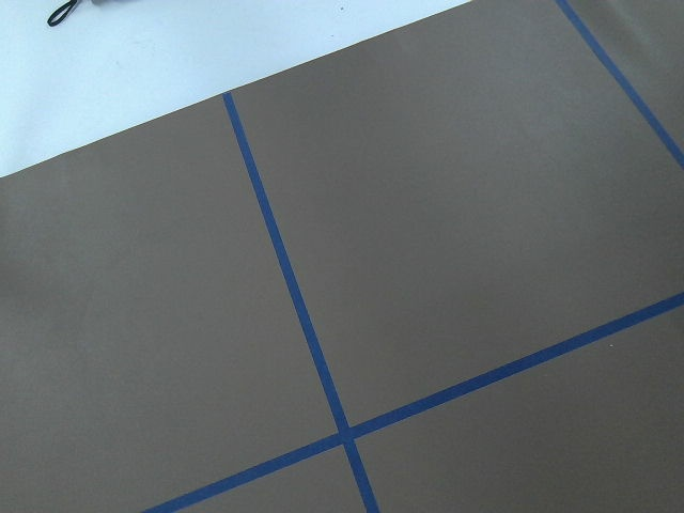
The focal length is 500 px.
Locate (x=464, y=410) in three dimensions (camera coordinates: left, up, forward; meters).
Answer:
(-0.104, -0.129, 0.424)

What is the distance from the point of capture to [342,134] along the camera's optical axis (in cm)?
53.7

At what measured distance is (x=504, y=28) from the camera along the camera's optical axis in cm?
56.5

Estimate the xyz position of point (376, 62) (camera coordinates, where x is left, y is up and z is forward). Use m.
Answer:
(-0.039, 0.224, 0.566)

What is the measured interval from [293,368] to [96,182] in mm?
307

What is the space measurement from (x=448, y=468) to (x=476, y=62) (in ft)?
1.381

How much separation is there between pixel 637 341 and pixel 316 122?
1.240ft

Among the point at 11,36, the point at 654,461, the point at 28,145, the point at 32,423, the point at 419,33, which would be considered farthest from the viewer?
the point at 11,36

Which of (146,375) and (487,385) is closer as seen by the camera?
(487,385)

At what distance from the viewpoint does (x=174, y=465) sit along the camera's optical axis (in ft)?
1.415

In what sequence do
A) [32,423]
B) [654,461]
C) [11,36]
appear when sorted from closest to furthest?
[654,461] < [32,423] < [11,36]

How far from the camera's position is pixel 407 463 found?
16.30 inches

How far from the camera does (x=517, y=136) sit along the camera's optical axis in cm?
51.4

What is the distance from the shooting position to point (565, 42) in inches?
21.65

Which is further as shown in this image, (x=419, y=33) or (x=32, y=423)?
(x=419, y=33)

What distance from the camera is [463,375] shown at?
43.5 cm

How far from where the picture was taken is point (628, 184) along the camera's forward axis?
483mm

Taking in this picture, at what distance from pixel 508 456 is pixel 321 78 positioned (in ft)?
1.416

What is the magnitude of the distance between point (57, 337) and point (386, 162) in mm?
371

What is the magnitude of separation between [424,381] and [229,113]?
360 mm

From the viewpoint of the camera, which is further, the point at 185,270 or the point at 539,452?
the point at 185,270

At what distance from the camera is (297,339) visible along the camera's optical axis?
18.13 inches

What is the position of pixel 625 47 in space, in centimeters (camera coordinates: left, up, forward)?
(-30.9, 23.1, 54.0)
